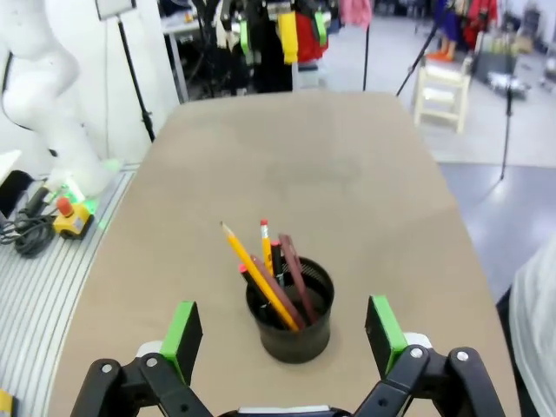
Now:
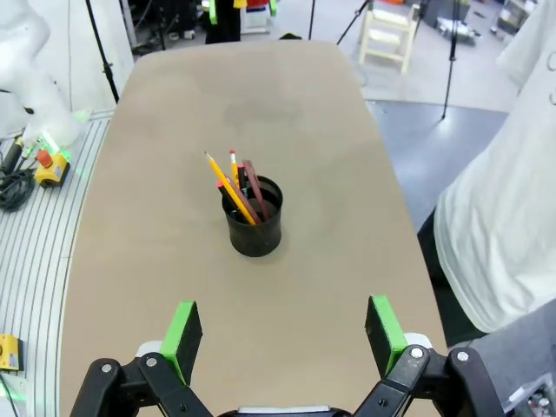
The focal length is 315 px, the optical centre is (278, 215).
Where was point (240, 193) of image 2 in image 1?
[273, 281]
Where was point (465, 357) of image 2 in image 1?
on the gripper
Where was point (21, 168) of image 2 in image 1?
[42, 213]
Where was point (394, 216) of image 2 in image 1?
[475, 307]
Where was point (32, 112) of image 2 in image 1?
[56, 155]
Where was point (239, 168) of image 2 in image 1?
[273, 246]
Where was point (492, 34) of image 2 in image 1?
[540, 86]
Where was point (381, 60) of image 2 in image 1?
[436, 119]
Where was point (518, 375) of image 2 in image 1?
out of view
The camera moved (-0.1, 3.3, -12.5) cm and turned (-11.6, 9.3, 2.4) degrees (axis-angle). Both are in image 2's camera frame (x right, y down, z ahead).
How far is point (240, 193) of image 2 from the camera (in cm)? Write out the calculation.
Match in image 1: (273, 281)
Lens distortion: small
Without the rotation = (273, 281) rotated by (11.6, -9.3, -2.4) degrees = (223, 218)
Parallax in y = 218 − 193 = 25 px
Pixels from centre = 218 − 215 = 3 px
Depth = (focal length × move down − pixels from centre × move ahead) ÷ parallax = (315 × 3.3 − 3 × (-12.5)) ÷ 25 = (1039.5 − (-37.5)) ÷ 25 = 1077 ÷ 25 = 43.1 cm
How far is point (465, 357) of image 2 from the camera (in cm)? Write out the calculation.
Match in image 1: it moves with the camera, so can't triangulate
Estimated depth ≈ 8.6 cm
